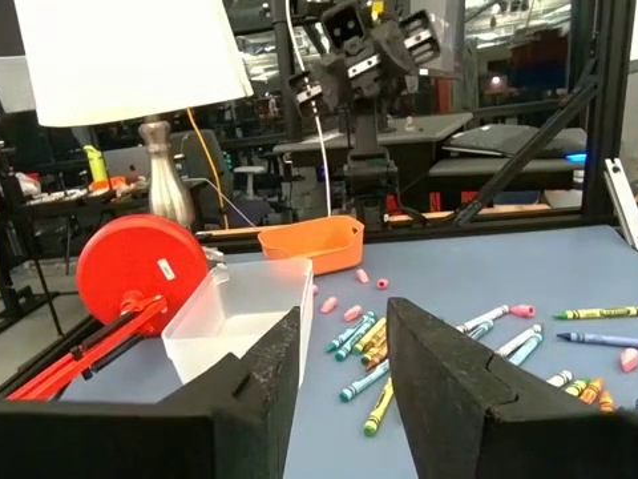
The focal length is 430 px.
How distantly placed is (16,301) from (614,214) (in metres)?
3.199

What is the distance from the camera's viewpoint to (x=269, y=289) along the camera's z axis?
541mm

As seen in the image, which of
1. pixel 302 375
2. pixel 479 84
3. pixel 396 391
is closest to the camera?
pixel 396 391

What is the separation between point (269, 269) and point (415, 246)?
290 millimetres

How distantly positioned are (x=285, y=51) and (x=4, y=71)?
3.055m

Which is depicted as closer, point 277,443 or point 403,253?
point 277,443

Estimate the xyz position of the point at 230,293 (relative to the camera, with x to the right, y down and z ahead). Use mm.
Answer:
(-113, 69, 544)

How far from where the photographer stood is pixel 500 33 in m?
3.405

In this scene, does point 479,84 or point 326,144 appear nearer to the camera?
point 326,144

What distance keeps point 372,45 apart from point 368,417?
413mm

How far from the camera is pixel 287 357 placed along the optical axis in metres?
0.072

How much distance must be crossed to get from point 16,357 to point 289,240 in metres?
2.318

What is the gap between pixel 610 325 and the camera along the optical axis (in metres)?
0.442

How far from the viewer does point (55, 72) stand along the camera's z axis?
424 mm

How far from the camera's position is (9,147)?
207.0cm

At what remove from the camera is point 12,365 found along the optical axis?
7.076 feet

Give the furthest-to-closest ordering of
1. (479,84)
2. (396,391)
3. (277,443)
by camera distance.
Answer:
(479,84), (396,391), (277,443)

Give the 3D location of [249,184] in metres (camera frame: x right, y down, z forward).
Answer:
(-0.539, -0.422, 3.289)

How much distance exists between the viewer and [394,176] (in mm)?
720

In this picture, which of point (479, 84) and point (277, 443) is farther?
point (479, 84)

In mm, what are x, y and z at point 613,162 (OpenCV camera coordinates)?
(449, -117, 680)

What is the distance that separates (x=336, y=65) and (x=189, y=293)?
0.315 meters

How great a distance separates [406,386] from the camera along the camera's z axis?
0.090 metres
